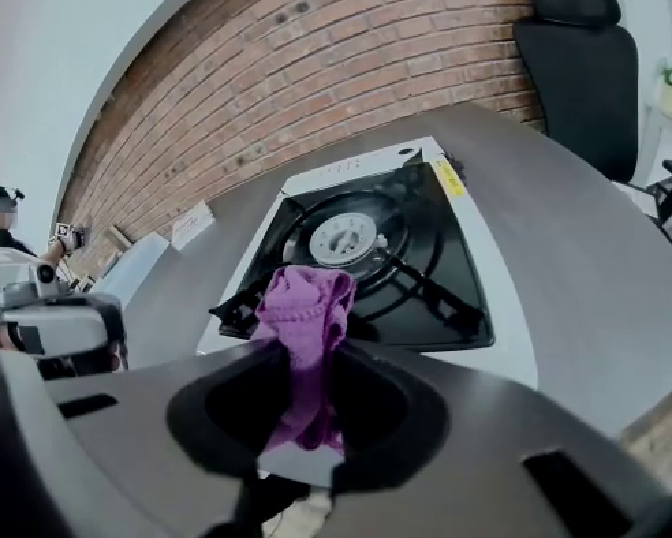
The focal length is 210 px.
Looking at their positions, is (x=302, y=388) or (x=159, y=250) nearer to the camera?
(x=302, y=388)

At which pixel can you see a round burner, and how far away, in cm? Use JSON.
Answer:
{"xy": [347, 235], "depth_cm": 20.9}

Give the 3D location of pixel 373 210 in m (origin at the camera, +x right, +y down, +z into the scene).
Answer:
(0.040, -0.059, 0.207)

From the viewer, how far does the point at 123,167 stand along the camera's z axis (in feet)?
2.159

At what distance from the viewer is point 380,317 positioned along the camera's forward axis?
13.8cm

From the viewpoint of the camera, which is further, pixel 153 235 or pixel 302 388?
pixel 153 235

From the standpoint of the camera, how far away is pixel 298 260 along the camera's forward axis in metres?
0.203

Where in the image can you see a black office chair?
[579, 71]

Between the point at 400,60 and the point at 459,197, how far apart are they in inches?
24.03

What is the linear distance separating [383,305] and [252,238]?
38.2cm

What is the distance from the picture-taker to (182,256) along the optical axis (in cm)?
54.5

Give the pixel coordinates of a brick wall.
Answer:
[325, 15]

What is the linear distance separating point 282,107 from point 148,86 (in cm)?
57.8

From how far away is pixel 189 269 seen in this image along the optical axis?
1.540 ft

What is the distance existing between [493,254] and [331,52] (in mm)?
695

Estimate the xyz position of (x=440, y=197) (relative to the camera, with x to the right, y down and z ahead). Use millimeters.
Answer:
(103, -66, 184)

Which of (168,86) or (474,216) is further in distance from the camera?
(168,86)

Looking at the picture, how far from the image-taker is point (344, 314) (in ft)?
0.372

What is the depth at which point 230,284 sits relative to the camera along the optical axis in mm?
218

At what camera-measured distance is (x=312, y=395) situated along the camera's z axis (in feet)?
0.334

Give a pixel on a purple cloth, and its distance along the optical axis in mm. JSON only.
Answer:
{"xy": [305, 327], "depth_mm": 100}
